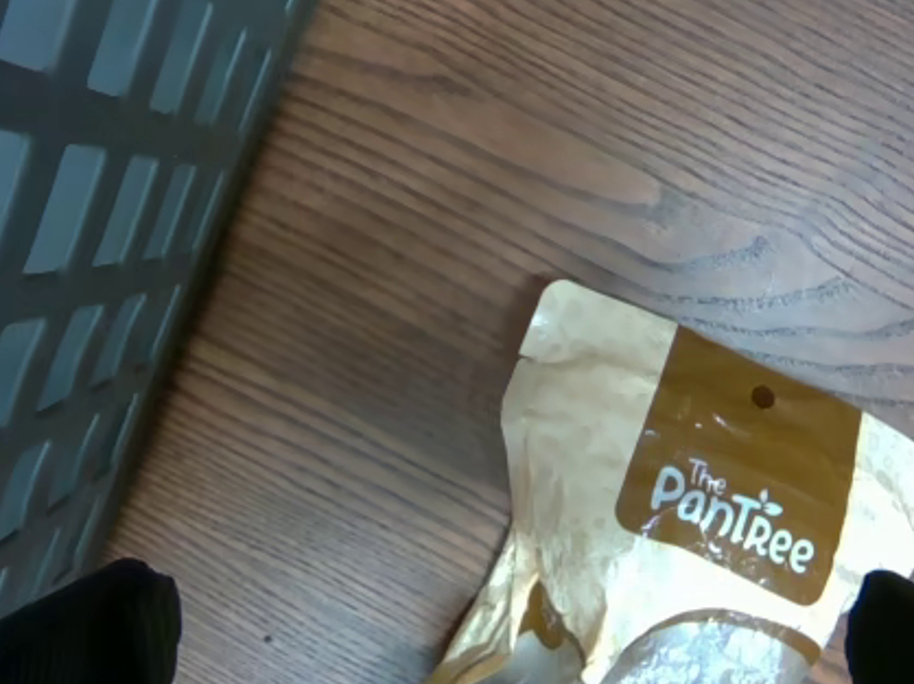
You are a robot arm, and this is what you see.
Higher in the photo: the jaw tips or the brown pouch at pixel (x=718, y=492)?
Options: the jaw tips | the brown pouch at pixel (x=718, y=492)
the brown pouch at pixel (x=718, y=492)
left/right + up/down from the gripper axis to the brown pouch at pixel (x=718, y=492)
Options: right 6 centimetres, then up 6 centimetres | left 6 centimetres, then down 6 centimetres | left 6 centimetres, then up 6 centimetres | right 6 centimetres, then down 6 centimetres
right 6 centimetres, then down 6 centimetres
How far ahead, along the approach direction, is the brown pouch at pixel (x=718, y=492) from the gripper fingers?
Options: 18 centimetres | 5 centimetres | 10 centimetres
10 centimetres
